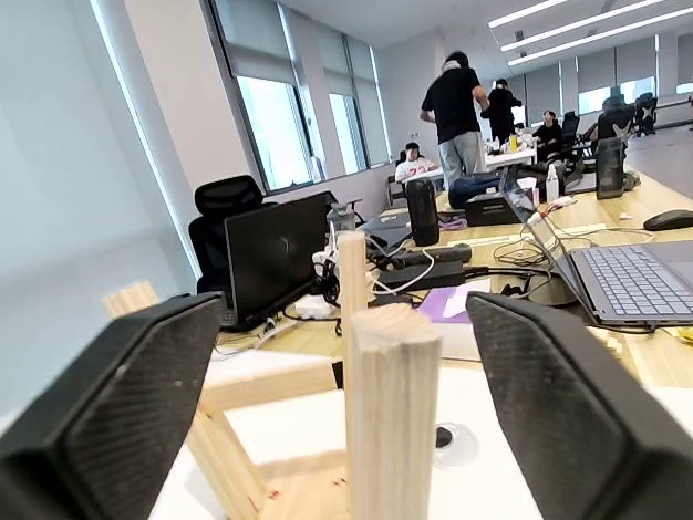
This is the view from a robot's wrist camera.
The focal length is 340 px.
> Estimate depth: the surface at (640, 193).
109.5 cm
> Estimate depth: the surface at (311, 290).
78.5 cm
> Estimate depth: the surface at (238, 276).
67.5 cm
